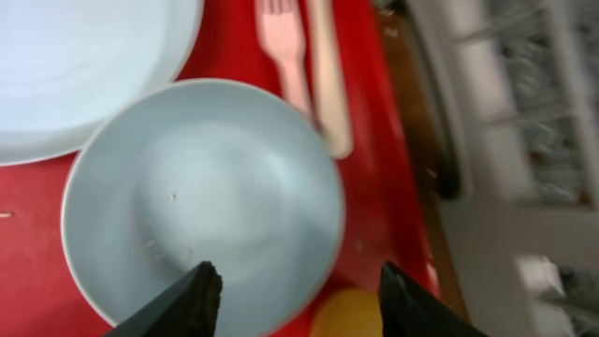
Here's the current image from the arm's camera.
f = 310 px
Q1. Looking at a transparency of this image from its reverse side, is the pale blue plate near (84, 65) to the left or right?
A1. right

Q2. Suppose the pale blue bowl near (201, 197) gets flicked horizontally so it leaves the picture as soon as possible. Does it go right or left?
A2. left

